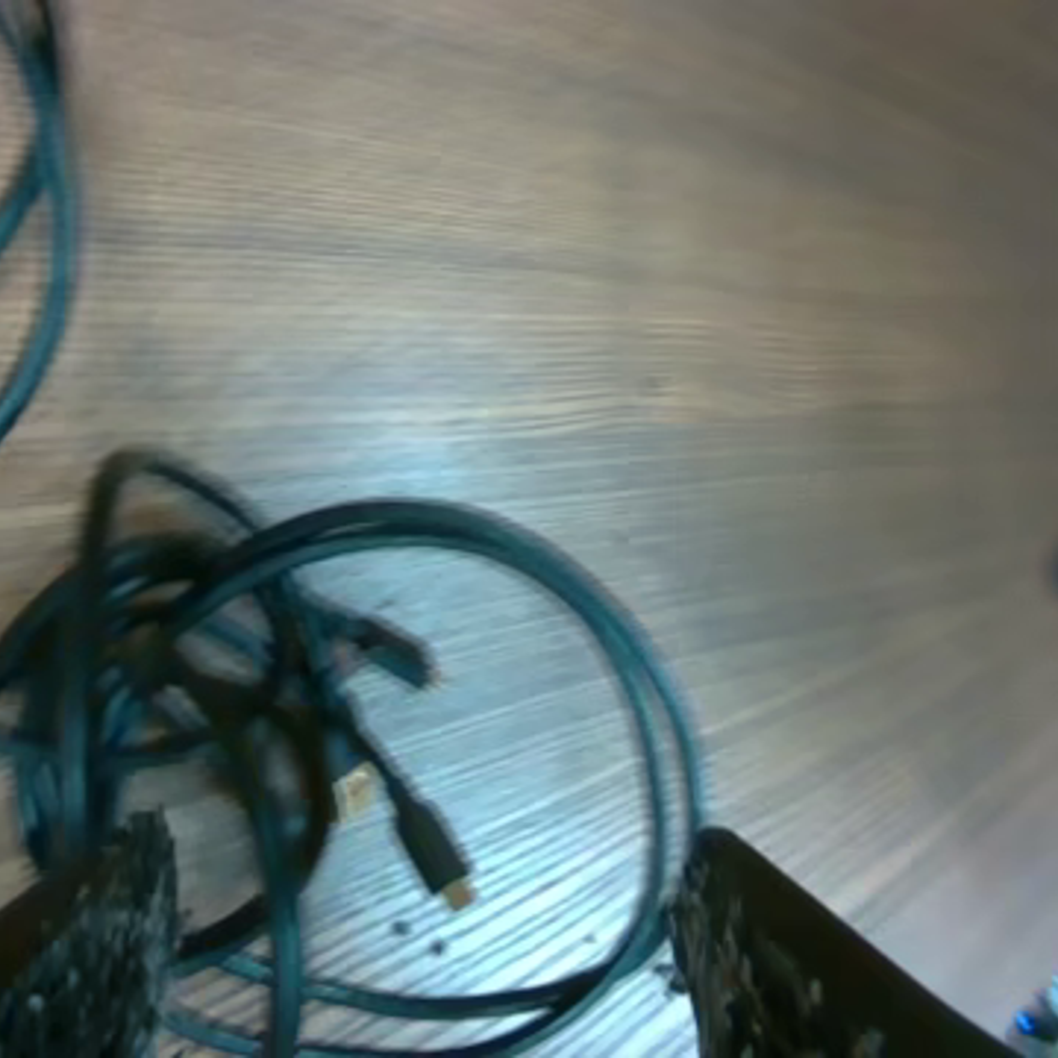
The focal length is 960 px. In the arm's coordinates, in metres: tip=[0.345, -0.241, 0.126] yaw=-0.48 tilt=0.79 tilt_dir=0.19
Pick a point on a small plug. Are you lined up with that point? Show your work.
Small plug: pixel (424, 836)
Where the gripper would land if lowered straight down: (57, 696)
Gap right in the image: about 0.104 m
Gap up in the image: about -0.051 m
Image right, in the arm's axes = (cos(yaw), sin(yaw)) = (cos(-0.48), sin(-0.48)) = (0.887, -0.462)
Image up, in the arm's axes = (-sin(yaw), cos(yaw)) = (0.462, 0.887)
Move = gap right * image right + gap up * image up = 0.104 * (0.887, -0.462) + (-0.051) * (0.462, 0.887) = (0.069, -0.093) m
New position = tip + move = (0.345, -0.241) + (0.069, -0.093) = (0.414, -0.334) m
Length of the move = sqrt(0.069^2 + (-0.093)^2) = 0.116 m
Lined up (within 0.02 m)? 0.116 >= 0.02, so no
